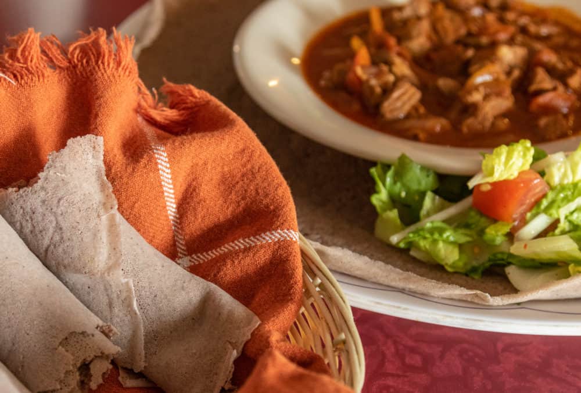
**Question:** what is distance of the romaine lettuce leaf near (438,241) to the camera
[centimeters] Format: JSON
**Answer:** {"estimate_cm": 54.2}

**Question:** Out of point (293,311) and the chopped tomato wedge near (510,197), which is closer in? Format: JSON
**Answer:** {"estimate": "point (293,311)"}

**Question:** What is the direct line distance between the chopped tomato wedge near (510,197) and the romaine lettuce leaf near (438,241) (centimeters)? Format: JSON
**Answer:** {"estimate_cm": 4.4}

**Question:** the depth at point (40,106) (centimeters)? Format: JSON
**Answer:** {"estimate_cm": 48.6}

**Question:** From where this photo was taken, how far away is point (530,111) (centimeters)? Format: JSON
**Answer:** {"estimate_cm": 63.9}

**Question:** I'd like the distance from the camera to point (439,184). [centimeters] Format: JSON
**Answer:** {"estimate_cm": 59.3}

